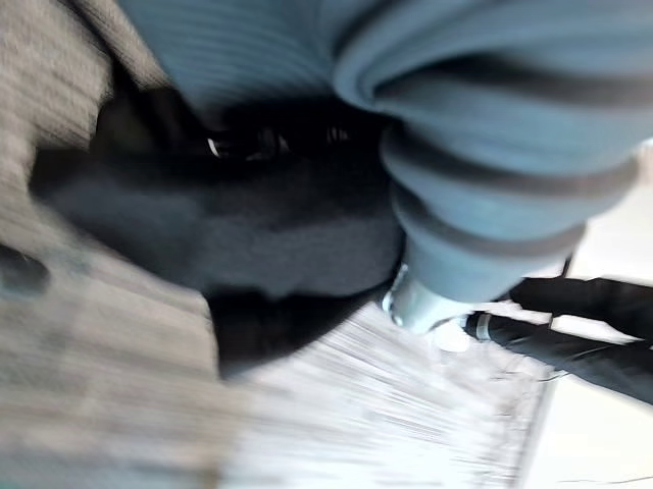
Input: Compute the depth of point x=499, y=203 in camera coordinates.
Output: 70 millimeters from the camera.
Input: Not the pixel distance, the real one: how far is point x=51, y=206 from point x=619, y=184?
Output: Roughly 173 millimeters in a straight line.
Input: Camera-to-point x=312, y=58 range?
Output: It's about 103 millimeters away.
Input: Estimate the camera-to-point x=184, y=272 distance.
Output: About 111 millimeters from the camera.
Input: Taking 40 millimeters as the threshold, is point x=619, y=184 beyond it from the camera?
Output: yes
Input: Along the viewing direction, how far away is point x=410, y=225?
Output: About 90 millimeters from the camera.
